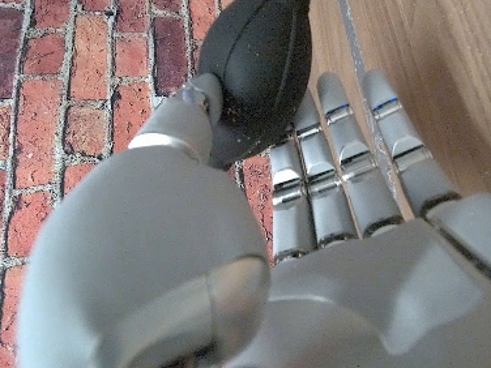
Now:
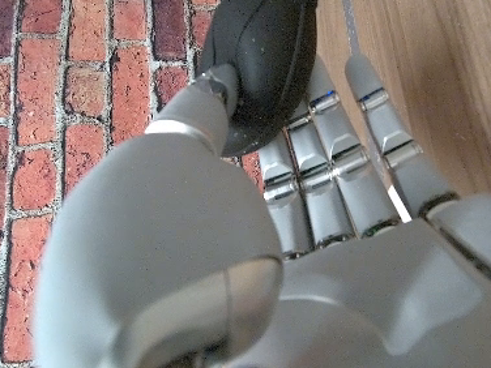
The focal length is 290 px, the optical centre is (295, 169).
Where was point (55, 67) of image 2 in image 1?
[56, 107]
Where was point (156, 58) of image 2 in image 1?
[157, 93]
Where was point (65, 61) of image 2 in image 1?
[67, 101]
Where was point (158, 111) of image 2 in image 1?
hidden
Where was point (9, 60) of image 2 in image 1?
[10, 102]
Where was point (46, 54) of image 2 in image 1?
[47, 94]
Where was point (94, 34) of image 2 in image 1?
[96, 73]
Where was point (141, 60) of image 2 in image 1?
[143, 97]
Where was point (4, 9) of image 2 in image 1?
[7, 53]
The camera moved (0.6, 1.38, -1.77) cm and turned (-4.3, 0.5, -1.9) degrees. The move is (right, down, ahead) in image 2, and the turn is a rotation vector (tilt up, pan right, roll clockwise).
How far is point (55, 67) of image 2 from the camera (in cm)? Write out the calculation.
Match in image 1: (56, 107)
Lens distortion: small, but non-square pixels can throw off triangulation
Depth ~ 48.5 cm
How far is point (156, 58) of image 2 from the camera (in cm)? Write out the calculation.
Match in image 1: (157, 93)
Lens distortion: small, but non-square pixels can throw off triangulation
Depth ~ 53.4 cm
